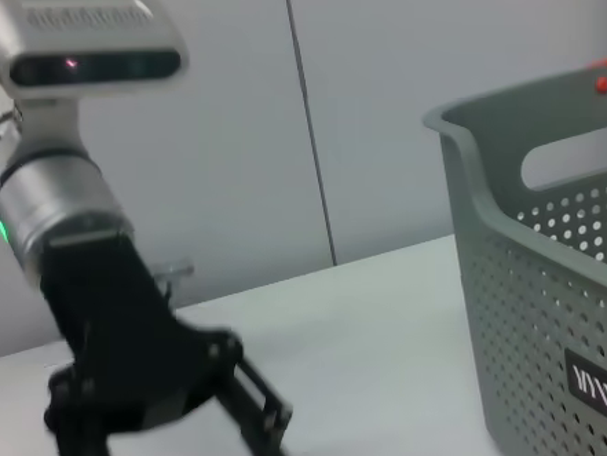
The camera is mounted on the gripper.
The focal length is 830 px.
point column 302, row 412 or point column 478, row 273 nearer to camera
Point column 478, row 273, it seems.
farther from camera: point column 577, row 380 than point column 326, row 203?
Nope.
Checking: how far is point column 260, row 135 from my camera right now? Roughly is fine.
It's about 0.77 metres away.
